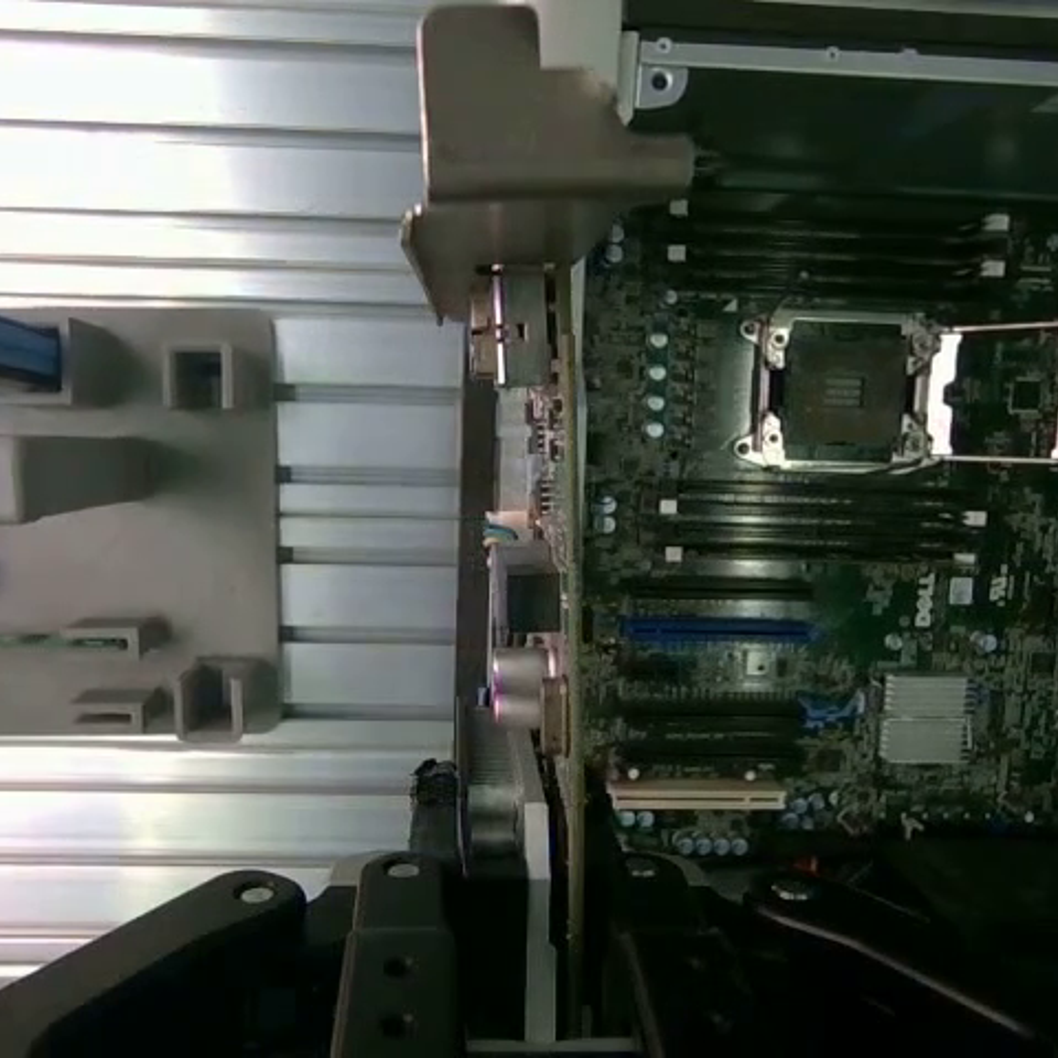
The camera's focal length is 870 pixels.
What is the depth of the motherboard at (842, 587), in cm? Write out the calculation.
True size ≈ 31.1 cm
Opposite edges: (824, 849), (869, 202)
Size in the image = √((869 − 824)² + (849 − 202)²) = 649 px
Distance = focal length × true size ÷ size in the image = 870 × 31.1 ÷ 649 = 41.7 cm
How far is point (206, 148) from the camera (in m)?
0.41
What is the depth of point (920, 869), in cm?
38.8
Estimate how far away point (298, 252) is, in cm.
41.4
